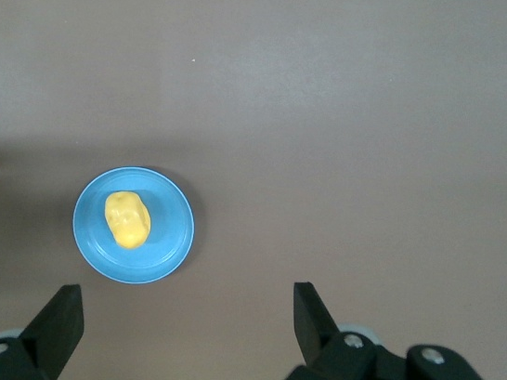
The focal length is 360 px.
Prompt: What's the distance from the claw tips to the potato located at (128, 219)? Reply in plain English.
Response: The straight-line distance between the gripper tips and the potato located at (128, 219) is 40.2 centimeters.

